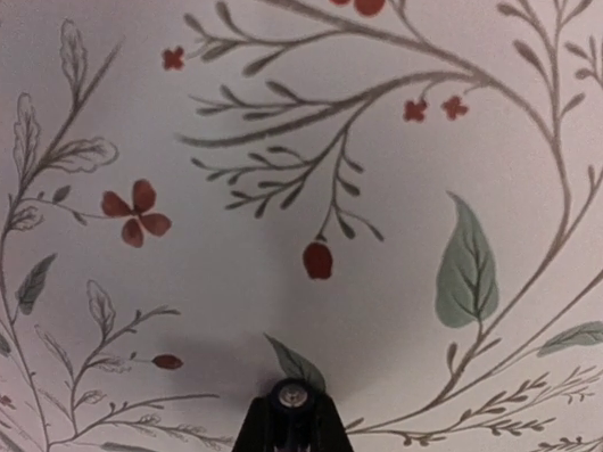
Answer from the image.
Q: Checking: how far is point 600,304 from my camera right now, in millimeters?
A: About 75 mm.
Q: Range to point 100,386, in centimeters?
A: About 10.0 cm.
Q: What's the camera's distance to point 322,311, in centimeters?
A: About 7.8 cm.
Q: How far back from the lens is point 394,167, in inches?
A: About 2.5 in.
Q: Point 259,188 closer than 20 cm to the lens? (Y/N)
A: Y.
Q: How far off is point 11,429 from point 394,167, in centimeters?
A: About 20.2 cm.
